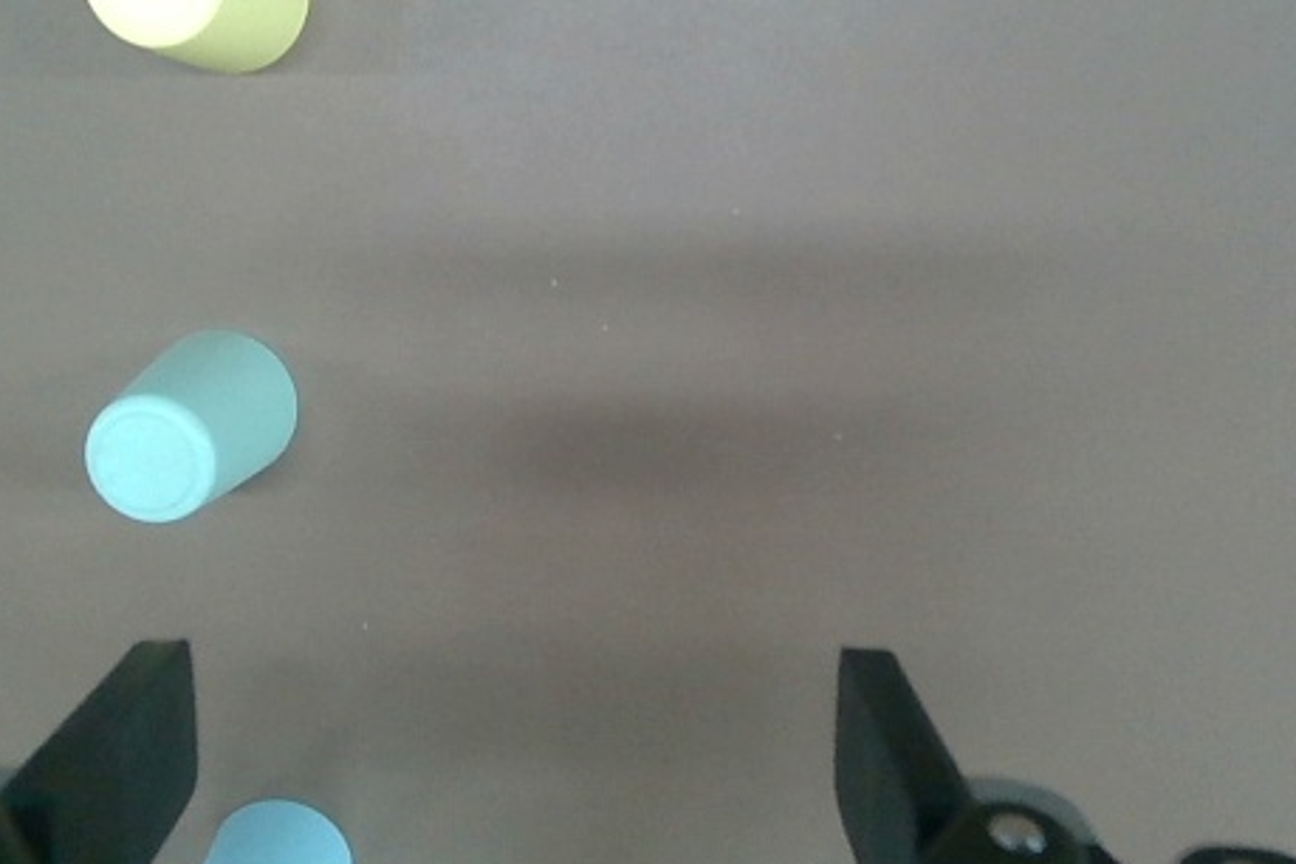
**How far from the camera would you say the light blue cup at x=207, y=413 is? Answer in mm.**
458 millimeters

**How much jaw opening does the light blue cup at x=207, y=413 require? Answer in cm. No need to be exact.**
6 centimeters

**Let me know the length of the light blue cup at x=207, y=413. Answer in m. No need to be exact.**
0.10 meters

